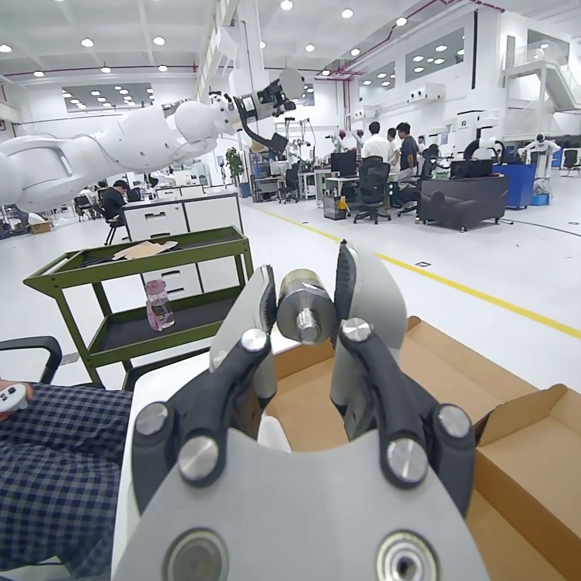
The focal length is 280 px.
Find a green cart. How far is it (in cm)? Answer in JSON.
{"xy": [123, 336], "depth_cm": 110.1}
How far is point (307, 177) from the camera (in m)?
5.911
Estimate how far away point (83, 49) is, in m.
4.665
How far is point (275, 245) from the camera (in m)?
3.396
